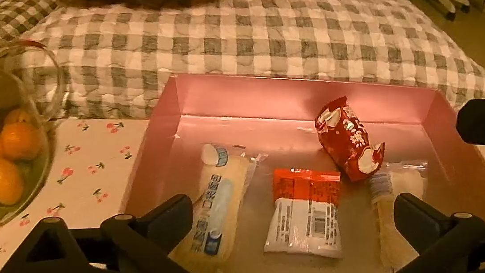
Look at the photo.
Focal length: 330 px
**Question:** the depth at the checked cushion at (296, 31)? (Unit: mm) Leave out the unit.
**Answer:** 317

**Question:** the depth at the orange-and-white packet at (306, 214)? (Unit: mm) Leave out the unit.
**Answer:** 214

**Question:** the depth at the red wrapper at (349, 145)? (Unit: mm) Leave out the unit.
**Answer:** 253

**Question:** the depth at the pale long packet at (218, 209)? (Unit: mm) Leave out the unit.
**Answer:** 196

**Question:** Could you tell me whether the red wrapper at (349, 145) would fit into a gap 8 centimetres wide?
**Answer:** yes

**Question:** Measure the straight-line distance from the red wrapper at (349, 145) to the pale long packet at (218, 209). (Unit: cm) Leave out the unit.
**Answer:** 11.2

